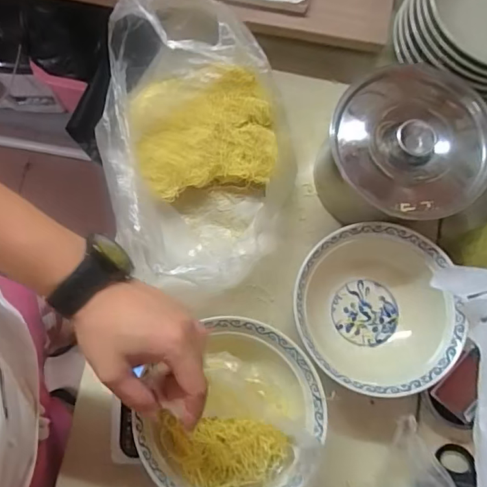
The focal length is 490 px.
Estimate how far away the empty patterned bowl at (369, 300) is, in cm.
55.4
